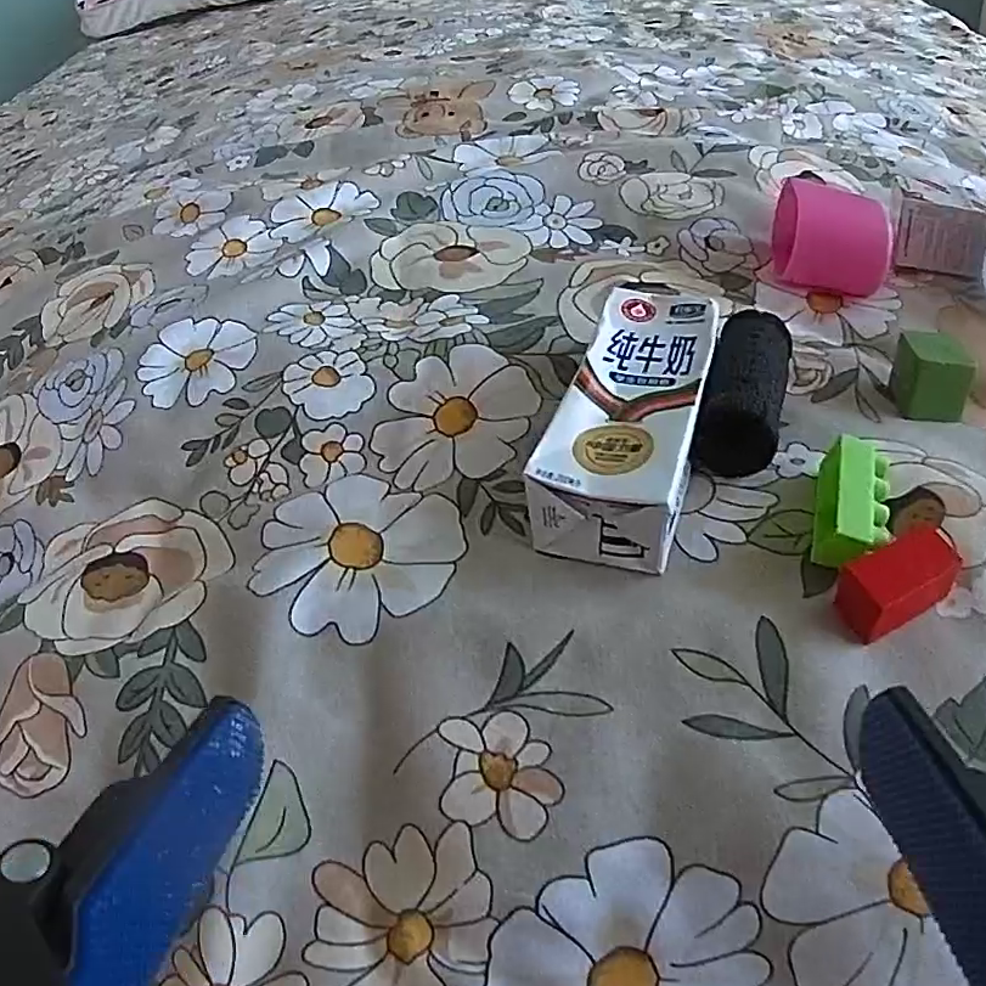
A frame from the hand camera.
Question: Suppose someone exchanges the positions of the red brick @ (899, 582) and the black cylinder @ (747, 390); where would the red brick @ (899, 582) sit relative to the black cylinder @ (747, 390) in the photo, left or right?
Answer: Left

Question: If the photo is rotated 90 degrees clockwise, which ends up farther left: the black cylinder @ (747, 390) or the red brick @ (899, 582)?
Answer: The red brick

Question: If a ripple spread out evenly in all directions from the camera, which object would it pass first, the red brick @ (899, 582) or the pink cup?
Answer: The red brick

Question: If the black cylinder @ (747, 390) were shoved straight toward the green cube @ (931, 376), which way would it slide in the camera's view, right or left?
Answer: Right

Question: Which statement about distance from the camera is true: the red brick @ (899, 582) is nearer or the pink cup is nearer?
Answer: The red brick is nearer

